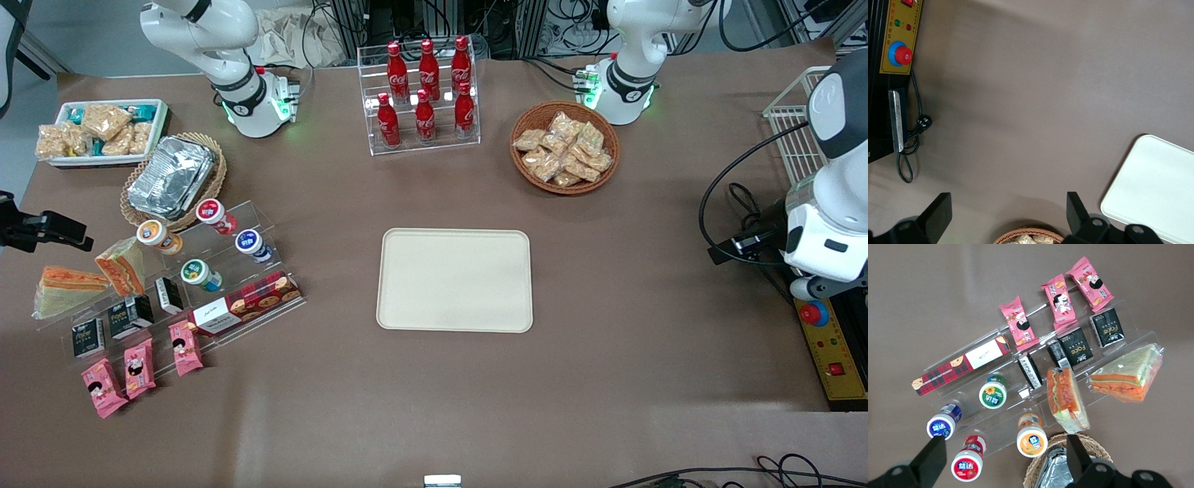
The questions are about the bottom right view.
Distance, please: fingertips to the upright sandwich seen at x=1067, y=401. About 0.215 meters
